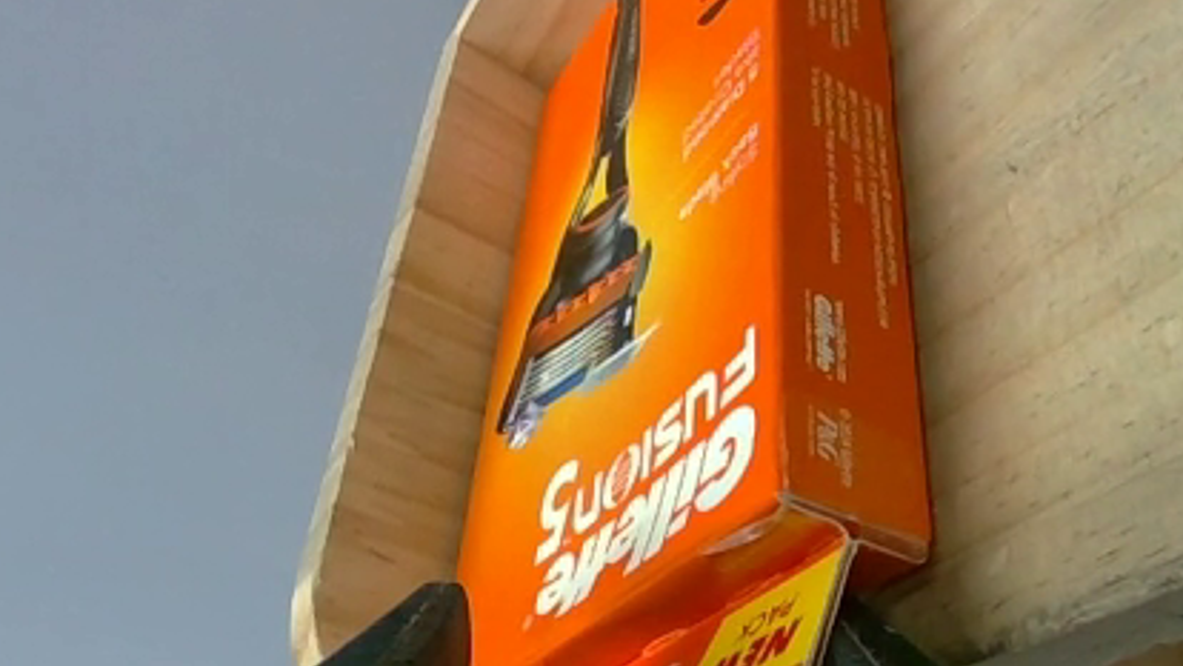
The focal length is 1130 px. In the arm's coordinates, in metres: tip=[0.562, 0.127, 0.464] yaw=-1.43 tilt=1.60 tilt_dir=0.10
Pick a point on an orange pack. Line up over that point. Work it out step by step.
Orange pack: at (707, 438)
Going straight down, the gripper lands at: (643, 604)
Error right in the picture ≈ 0.018 m
Error up in the picture ≈ 0.017 m
Picture right, in the arm's axes = (cos(yaw), sin(yaw)) = (cos(-1.43), sin(-1.43)) = (0.140, -0.990)
Picture up, in the arm's axes = (-sin(yaw), cos(yaw)) = (0.990, 0.140)
Move = error right · picture right + error up · picture up = 0.018 · (0.140, -0.990) + 0.017 · (0.990, 0.140) = (0.019, -0.015) m
New position = tip + move = (0.562, 0.127) + (0.019, -0.015) = (0.581, 0.112) m
Distance to move = √(0.019² + (-0.015)²) = 0.024 m
Already lined up (within 0.02 m)? 0.024 ≥ 0.02, so no
